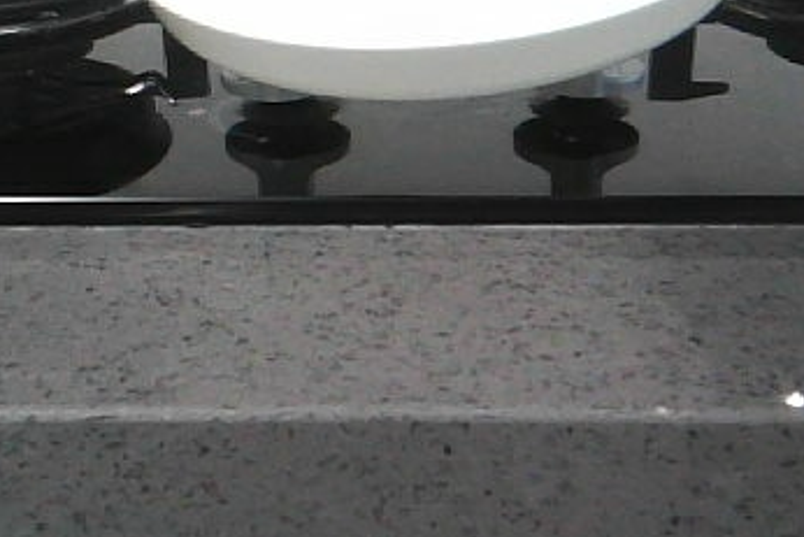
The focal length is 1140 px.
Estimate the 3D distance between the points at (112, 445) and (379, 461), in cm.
5.5
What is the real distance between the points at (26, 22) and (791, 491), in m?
0.354
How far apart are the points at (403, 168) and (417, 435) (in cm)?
63.3
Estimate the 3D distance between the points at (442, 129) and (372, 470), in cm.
62.4
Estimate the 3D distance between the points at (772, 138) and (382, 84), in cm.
27.6
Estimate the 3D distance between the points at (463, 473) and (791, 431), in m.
0.067
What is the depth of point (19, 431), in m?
0.233
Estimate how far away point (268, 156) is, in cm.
35.9
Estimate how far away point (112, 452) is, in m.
0.235
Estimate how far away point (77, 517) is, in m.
0.242
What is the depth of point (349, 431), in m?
0.233
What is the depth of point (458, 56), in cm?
26.1
